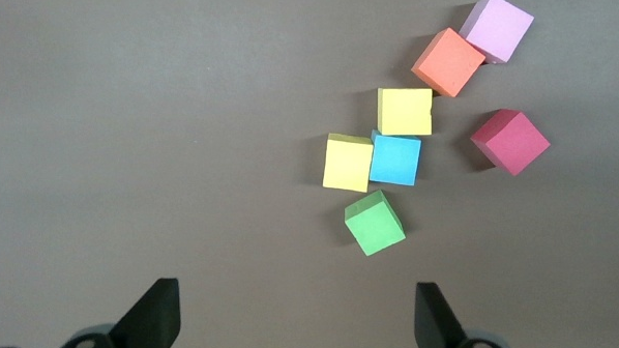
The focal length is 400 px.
Which direction, right or left, would you tug the orange block at (449, 61) to get it nearer the middle of the image? -> left
To centre the orange block at (449, 61) in the frame, would a right or left pan of the camera help? -> right
If someone pokes the right side of the light blue block at (394, 165) from the camera's perspective, does it slide closer or farther with respect to the pink block at (511, 142)? -> farther
Suppose the planner flips the frame vertically. Which side, left or right, holds the pink block at (511, 142)? -> right
